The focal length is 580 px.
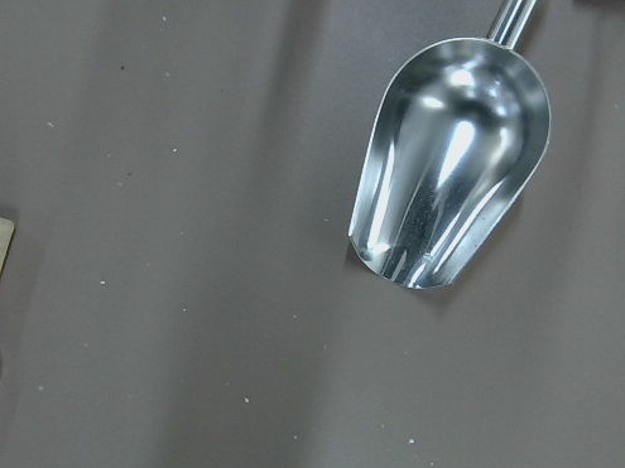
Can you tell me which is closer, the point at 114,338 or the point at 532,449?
the point at 532,449

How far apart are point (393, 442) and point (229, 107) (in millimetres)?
235

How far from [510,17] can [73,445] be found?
0.365 m

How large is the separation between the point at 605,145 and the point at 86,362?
35.3cm

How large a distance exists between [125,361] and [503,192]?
0.252 metres

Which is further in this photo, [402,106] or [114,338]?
[114,338]

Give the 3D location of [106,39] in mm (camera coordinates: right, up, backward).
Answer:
(-137, 130, -402)

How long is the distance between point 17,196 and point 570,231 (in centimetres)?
35.4

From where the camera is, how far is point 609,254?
13.80 inches

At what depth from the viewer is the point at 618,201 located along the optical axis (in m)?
0.355

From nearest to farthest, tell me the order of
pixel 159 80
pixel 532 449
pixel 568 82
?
pixel 532 449
pixel 568 82
pixel 159 80

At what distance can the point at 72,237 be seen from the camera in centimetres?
38.3

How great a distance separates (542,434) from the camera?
1.112 ft

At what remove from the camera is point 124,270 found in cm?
37.7

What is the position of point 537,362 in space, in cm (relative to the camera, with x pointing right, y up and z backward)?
(13.6, -7.8, -34.5)

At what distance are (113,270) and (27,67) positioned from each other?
15.2cm

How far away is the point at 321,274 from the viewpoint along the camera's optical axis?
36.5 centimetres

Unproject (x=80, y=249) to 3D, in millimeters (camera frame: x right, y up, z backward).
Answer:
(-148, -10, -382)

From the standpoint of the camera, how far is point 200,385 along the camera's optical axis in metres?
0.362

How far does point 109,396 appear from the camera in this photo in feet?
1.201

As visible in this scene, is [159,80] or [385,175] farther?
[159,80]

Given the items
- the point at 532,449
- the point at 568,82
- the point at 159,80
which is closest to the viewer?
the point at 532,449

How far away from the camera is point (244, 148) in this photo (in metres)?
0.382
